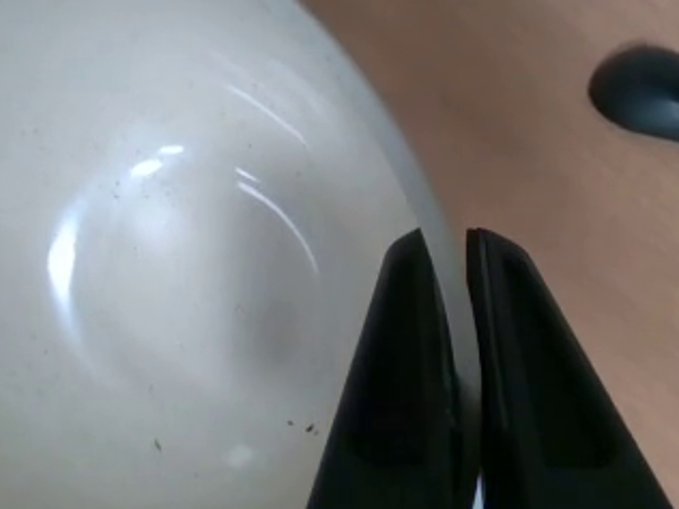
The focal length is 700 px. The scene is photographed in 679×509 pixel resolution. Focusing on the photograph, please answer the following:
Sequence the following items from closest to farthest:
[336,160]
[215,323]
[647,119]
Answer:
[336,160] → [215,323] → [647,119]

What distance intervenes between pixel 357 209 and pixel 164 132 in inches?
1.87

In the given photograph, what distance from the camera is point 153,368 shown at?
17.5 centimetres

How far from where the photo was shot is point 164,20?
13.9cm

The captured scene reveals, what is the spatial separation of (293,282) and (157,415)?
0.047 metres

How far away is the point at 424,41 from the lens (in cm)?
32.1

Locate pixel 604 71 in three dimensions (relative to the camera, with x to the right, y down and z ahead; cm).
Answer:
(11.6, -8.0, 29.8)

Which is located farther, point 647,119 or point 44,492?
point 647,119

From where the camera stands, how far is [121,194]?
16.9 centimetres

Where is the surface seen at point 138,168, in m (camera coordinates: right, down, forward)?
(-0.046, -0.020, 0.166)

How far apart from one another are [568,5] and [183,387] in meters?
0.256

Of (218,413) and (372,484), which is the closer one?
(372,484)

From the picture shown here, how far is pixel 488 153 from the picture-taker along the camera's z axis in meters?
0.304

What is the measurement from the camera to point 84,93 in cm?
15.5

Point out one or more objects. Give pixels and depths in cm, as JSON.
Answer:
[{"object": "bowl", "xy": [41, 273], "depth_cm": 17.3}]

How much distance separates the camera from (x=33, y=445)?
0.169m

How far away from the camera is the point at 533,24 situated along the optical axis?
0.321 metres

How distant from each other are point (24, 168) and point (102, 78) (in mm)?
30
